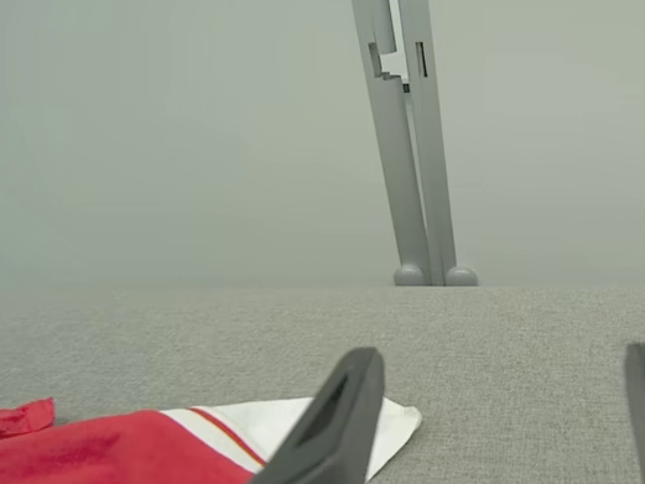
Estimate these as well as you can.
**Find the depth of pixel (x=58, y=412). Use centimeters. Just the number.**
38.9

**What distance is pixel (x=643, y=265) from the camera at? Use centimeters. Just the number.**
65.3

**So how far away from us is pixel (x=577, y=27) in this picture? Use centimeters. Just the number.**
58.7

**If you stretched a string from pixel (x=268, y=165) straight to pixel (x=643, y=265), how long would it be? Use centimeters. Just the number.**
46.5

**what is distance of pixel (x=268, y=165) to the camera
Use centimeters. Just the number.**
79.2

**How much distance separates the camera from pixel (x=333, y=128)? Use centimeters. Just the number.**
74.1

**What's the camera-distance offset of pixel (x=448, y=32) beyond pixel (x=572, y=436)? Use centimeters. Just the number.**
36.9

**How far is pixel (x=448, y=32) located from pixel (x=58, y=412)? Use centimeters. Just the number.**
48.9

